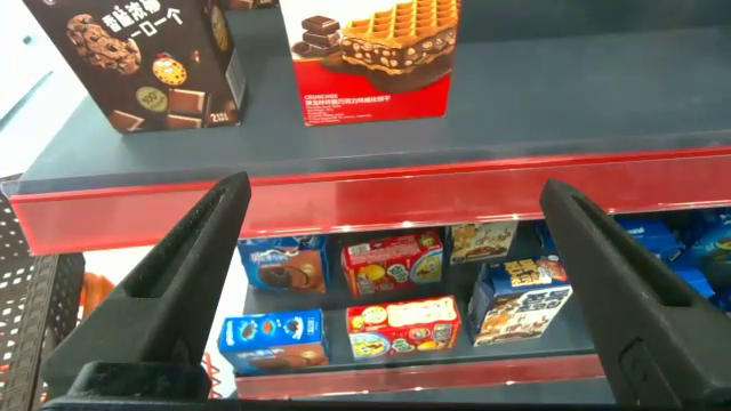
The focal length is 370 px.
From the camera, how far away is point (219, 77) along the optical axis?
0.224 m

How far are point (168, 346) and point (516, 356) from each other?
20.85 inches

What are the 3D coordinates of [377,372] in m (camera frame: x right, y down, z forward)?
(0.018, 0.224, 0.516)

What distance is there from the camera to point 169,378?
0.069 m

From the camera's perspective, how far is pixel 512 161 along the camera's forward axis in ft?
0.757

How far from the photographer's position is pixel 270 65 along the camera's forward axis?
30.2 centimetres

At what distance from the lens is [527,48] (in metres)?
0.311

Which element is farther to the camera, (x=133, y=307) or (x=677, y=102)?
(x=677, y=102)

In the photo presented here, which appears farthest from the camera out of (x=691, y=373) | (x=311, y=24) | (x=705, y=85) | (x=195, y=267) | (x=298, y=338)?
(x=298, y=338)

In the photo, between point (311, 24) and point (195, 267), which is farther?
point (311, 24)

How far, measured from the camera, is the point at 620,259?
0.090 meters

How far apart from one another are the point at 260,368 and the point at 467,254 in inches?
13.58

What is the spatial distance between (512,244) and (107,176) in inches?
21.66

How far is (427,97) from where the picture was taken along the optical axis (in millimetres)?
248

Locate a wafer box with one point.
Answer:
[370,57]

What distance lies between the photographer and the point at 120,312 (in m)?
0.074

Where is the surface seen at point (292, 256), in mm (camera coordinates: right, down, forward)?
(-105, 67, 553)
